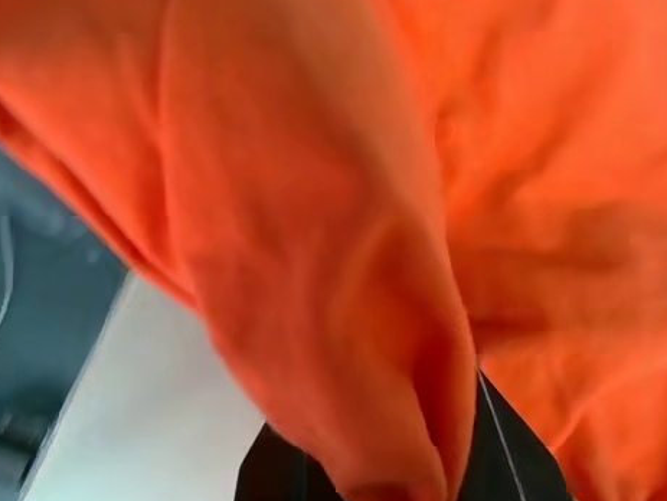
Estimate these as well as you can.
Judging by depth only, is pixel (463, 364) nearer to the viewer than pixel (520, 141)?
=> Yes
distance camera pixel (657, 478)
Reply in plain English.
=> 0.108 m.
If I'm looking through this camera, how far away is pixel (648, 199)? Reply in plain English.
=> Pixel (648, 199) sits about 0.120 m away.
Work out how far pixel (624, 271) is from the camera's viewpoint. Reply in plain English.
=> Maybe 0.110 m.
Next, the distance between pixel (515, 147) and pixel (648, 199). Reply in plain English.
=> I get 0.034 m.
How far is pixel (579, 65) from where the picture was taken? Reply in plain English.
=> I'd say 0.116 m.
